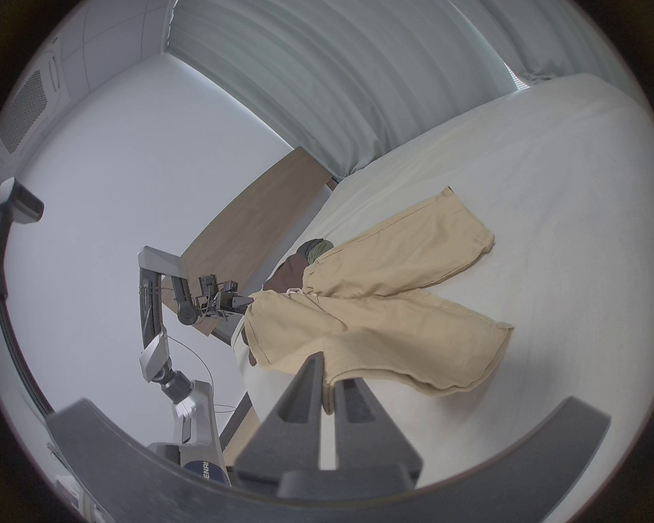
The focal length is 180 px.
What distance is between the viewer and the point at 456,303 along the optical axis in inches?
7.99

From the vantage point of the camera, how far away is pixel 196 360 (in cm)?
83.2

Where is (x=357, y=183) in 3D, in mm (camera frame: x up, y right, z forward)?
(486, 193, 1022)

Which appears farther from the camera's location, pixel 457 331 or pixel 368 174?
pixel 368 174

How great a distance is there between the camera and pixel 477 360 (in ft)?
0.41

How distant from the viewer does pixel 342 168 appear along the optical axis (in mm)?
1343

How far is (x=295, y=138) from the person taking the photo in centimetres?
125.0

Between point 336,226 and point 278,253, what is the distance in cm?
54.5

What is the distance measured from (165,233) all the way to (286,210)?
80.6cm

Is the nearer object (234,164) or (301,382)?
(301,382)

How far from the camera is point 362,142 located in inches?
42.98

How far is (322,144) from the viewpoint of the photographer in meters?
1.24

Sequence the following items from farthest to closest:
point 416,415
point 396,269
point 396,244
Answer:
point 396,244 → point 396,269 → point 416,415

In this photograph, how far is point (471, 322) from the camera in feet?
0.51

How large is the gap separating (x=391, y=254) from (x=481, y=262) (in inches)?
6.77

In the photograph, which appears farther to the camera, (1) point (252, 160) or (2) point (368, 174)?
(1) point (252, 160)

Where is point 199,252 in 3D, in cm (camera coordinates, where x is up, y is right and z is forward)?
(5.7, -73.3, 88.7)

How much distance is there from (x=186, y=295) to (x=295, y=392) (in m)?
0.52

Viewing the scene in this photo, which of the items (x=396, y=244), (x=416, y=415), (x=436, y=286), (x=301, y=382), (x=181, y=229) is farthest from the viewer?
(x=181, y=229)

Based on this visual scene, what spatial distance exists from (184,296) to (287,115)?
143.5 cm

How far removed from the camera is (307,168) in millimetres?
1331

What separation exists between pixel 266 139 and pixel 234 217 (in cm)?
77.3

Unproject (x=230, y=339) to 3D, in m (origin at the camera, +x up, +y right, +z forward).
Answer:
(-0.464, -0.572, 0.930)
